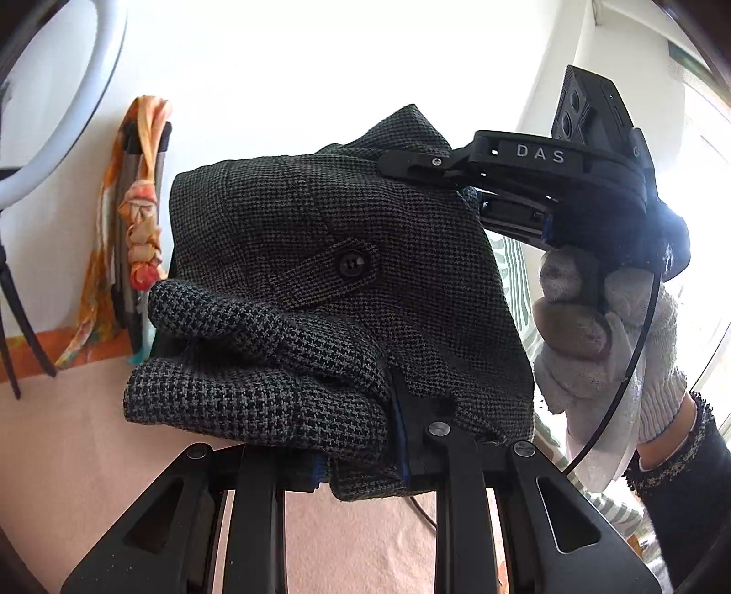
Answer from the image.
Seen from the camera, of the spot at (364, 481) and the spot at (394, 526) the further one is the spot at (394, 526).
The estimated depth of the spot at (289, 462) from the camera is 3 inches.
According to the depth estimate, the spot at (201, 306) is 3 inches from the camera.
